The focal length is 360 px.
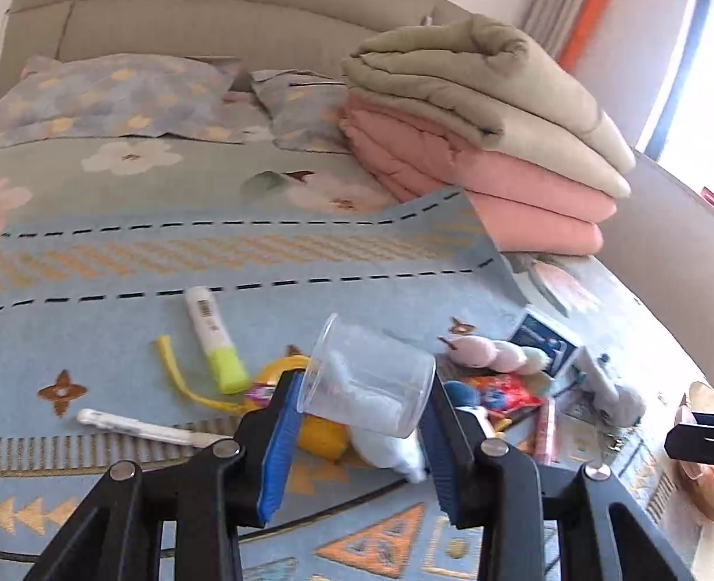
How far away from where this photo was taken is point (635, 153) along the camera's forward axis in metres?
1.110

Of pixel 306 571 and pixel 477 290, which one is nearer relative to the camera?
pixel 306 571

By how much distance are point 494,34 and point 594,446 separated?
1.810ft

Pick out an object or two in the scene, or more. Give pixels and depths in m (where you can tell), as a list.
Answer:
- blue patterned mat (137,261): 0.320 m
- highlighter (215,339): 0.265 m
- yellow strap (175,373): 0.239 m
- white pen (137,426): 0.189 m
- clear plastic cup (368,380)

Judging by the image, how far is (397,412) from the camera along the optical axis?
10.1 cm

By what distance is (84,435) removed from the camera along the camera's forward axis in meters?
0.174

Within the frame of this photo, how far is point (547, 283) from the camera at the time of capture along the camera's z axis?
590mm

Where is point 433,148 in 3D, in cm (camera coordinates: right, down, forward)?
(12.4, -23.1, 53.9)

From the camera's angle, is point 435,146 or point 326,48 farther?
point 326,48

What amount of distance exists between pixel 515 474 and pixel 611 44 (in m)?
1.996

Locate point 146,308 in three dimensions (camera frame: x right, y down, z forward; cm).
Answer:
(-18.9, 1.6, 27.9)

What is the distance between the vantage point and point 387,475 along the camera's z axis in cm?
23.1

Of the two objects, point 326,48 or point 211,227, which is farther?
point 326,48

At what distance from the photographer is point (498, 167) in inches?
19.48

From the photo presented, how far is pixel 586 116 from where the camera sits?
485mm

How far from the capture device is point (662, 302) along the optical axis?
1.056 m

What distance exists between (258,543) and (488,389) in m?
0.235

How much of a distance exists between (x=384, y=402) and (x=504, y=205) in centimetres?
55.8
